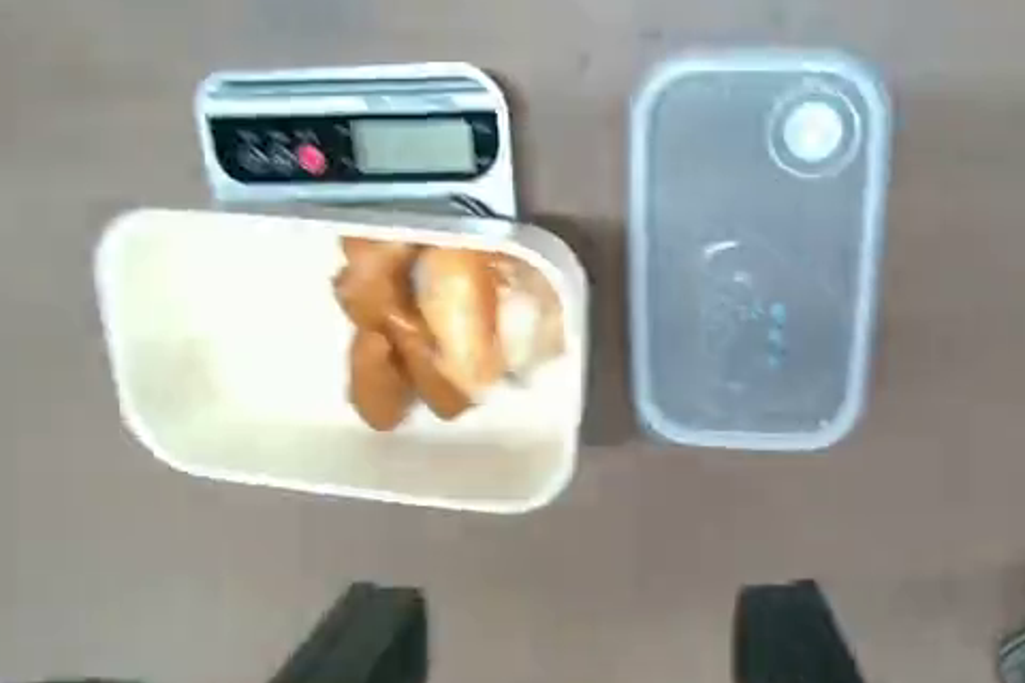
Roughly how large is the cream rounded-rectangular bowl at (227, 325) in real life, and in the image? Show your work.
True size ≈ 20.0 cm
Edges: (105, 333), (584, 373)
Size in pixels = √((584 - 105)² + (373 - 333)²) = 481 px
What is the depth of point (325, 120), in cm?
37.2
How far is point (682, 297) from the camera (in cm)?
40.0
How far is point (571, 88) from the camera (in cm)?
37.0
